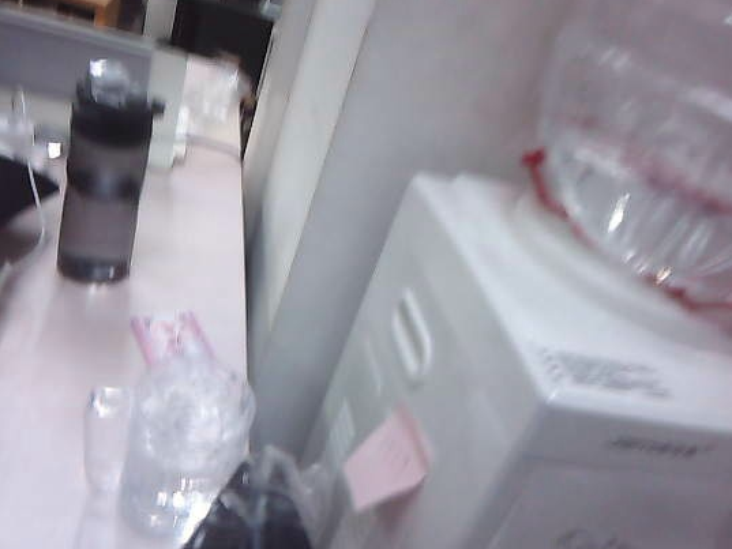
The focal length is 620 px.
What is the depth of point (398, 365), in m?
0.50
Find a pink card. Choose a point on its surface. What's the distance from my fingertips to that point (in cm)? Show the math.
Where the fingertips would meet: pixel (254, 482), depth ≈ 9.5 cm
Pink card: pixel (390, 463), depth ≈ 45.7 cm
Ahead = object depth - fingertip depth = 45.7 - 9.5 = 36.2 cm
Right of the fingertips ≈ 6.4 cm
Down from the fingertips ≈ 13.1 cm
Straight-line distance = √(ahead² + right² + down²) = √(36.2² + 6.4² + 13.1²) = 39.0 cm
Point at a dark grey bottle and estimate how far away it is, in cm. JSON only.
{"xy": [111, 113], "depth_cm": 53.3}
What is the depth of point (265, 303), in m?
0.72
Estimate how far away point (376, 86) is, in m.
0.53
